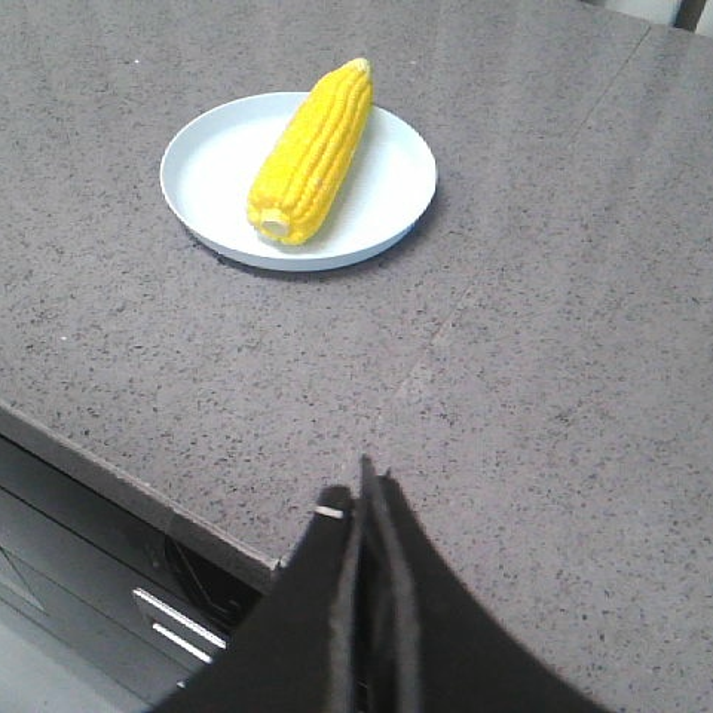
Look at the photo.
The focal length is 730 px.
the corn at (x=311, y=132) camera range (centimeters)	46.5
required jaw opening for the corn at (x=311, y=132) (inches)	1.9
